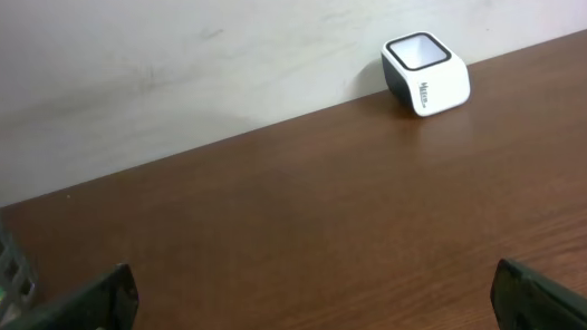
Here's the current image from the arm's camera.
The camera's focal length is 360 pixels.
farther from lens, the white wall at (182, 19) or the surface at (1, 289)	white wall at (182, 19)
